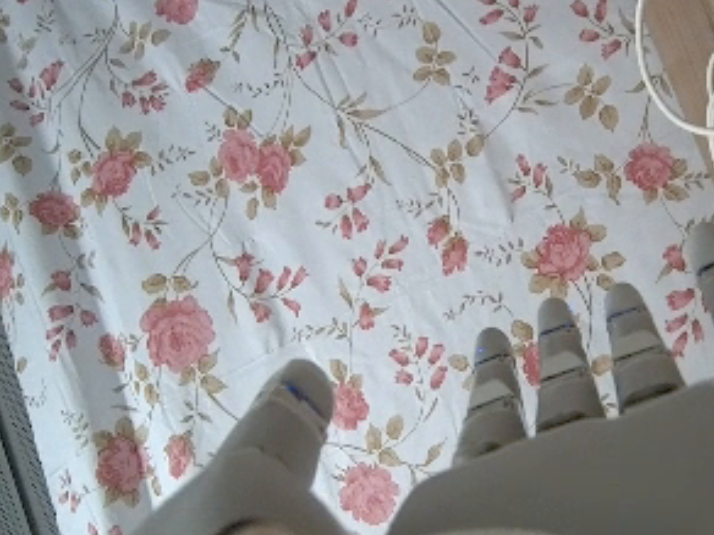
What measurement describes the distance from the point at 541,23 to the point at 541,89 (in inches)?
2.62

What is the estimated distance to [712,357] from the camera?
18.38 inches

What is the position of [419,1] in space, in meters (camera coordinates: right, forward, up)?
(0.075, 0.625, 0.276)

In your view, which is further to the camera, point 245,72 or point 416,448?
point 245,72

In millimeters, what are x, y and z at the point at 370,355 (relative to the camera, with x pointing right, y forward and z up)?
(20, 606, -89)

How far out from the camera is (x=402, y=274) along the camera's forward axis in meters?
0.601

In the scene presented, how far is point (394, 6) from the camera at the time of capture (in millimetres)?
637

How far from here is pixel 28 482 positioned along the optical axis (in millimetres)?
1479

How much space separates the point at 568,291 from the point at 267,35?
0.452 m

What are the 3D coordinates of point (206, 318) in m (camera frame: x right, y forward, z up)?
(-0.162, 0.686, -0.056)

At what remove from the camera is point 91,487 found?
0.720m

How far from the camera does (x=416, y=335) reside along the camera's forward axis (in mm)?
587

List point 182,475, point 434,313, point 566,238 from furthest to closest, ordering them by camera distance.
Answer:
point 182,475 > point 434,313 > point 566,238

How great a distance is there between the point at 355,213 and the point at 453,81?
0.567 ft

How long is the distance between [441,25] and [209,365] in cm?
43.9

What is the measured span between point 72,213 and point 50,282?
82 mm

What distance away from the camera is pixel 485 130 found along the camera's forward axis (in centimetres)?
57.9

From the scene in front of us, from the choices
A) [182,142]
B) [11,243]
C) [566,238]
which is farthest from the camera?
[11,243]

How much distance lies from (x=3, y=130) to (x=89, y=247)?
19.9 cm

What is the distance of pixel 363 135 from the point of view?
2.091 ft

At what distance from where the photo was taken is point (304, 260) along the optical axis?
650 mm

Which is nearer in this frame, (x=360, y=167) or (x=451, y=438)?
(x=451, y=438)
